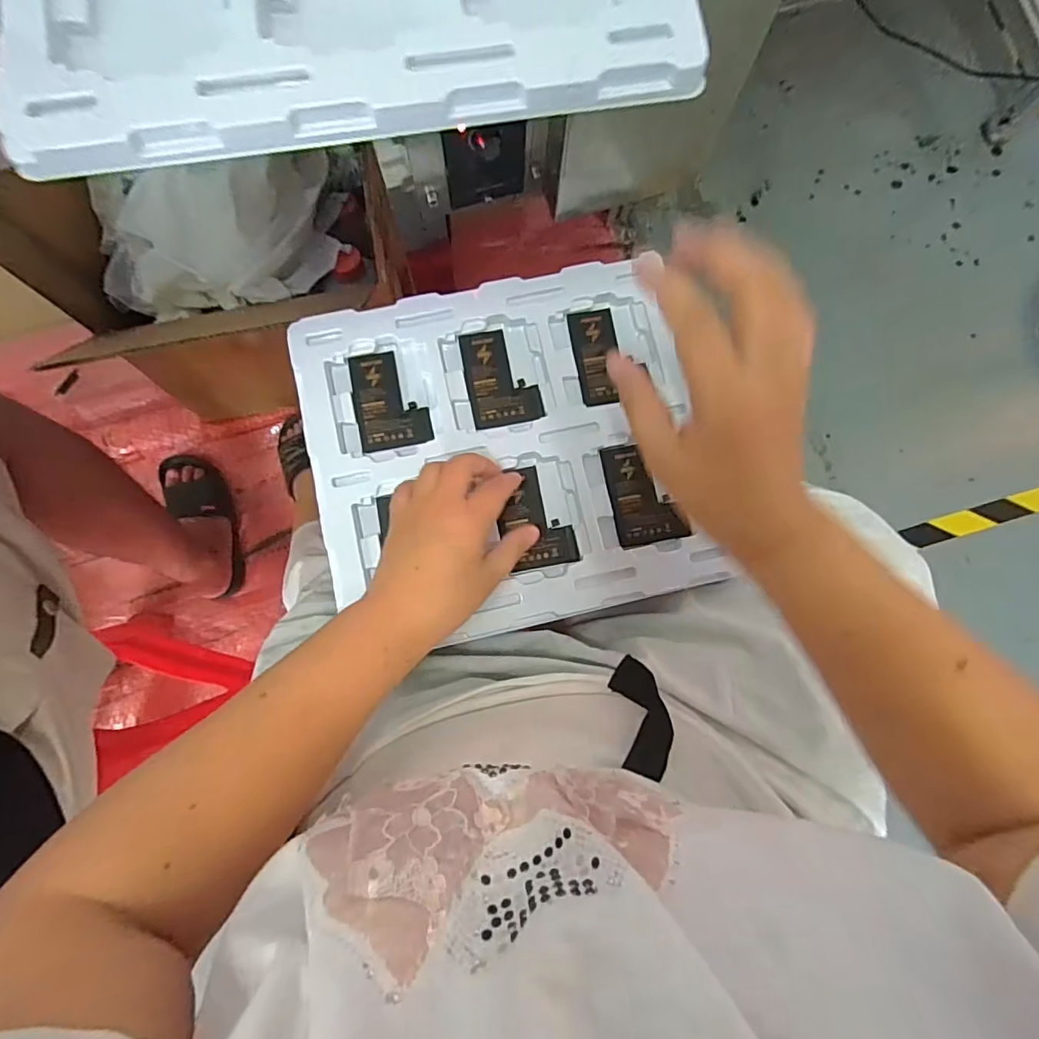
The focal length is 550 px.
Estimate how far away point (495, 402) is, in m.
0.43
